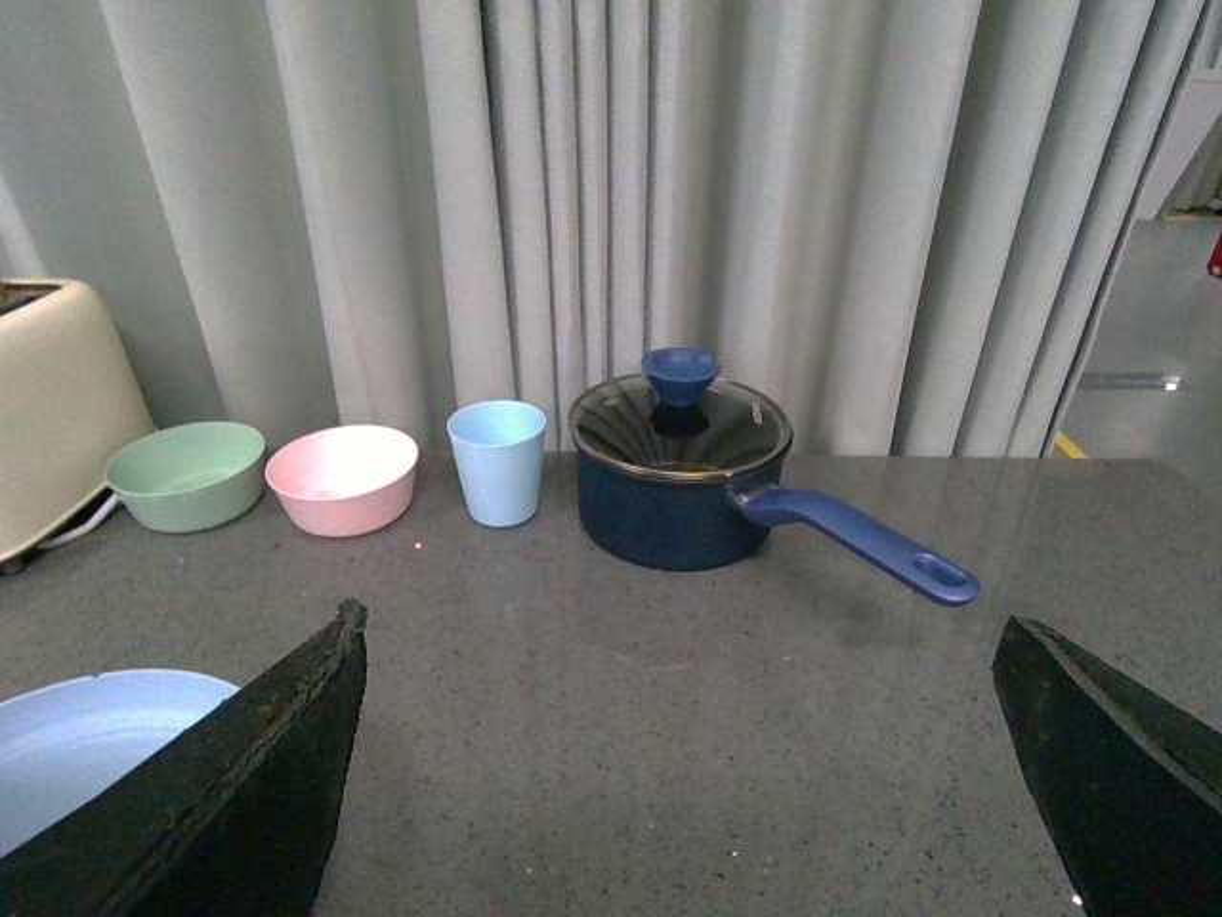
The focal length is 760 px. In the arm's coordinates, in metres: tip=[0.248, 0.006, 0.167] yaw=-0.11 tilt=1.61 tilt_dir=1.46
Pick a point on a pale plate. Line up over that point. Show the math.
Pale plate: at (73, 734)
Going straight down, the gripper lands: below the image
Error right in the image ≈ -0.304 m
Error up in the image ≈ 0.212 m
Image right, in the arm's axes = (cos(yaw), sin(yaw)) = (cos(-0.11), sin(-0.11)) = (0.994, -0.110)
Image up, in the arm's axes = (-sin(yaw), cos(yaw)) = (0.110, 0.994)
Move = error right · image right + error up · image up = -0.304 · (0.994, -0.110) + 0.212 · (0.110, 0.994) = (-0.279, 0.244) m
Target = tip + move = (0.248, 0.006) + (-0.279, 0.244) = (-0.031, 0.250) m
Distance to move = √((-0.279)² + 0.244²) = 0.371 m
Lined up already (within 0.02 m)? 0.371 ≥ 0.02, so no
